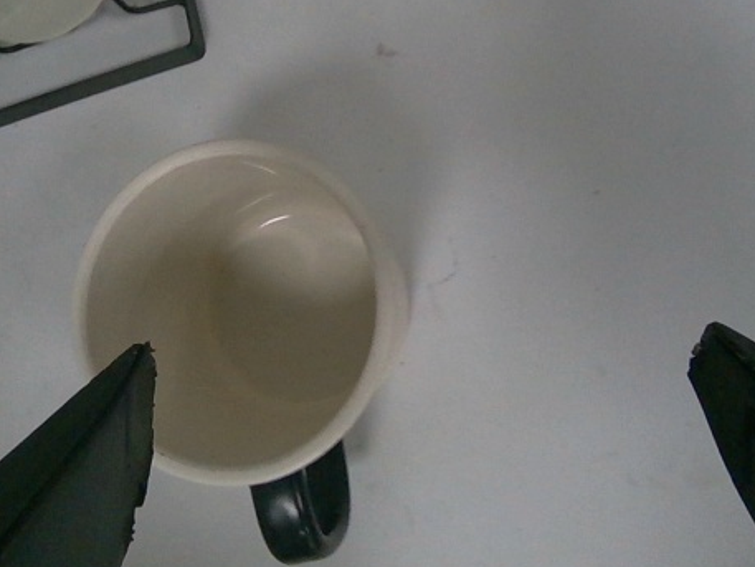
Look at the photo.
Q1. Measured only along the gripper's pointing direction, how far away from the fingertips is the cup?
A1. around 13.3 centimetres

Q2. Is the cup located at the right of the gripper, in this picture? (yes/no)
A2. no

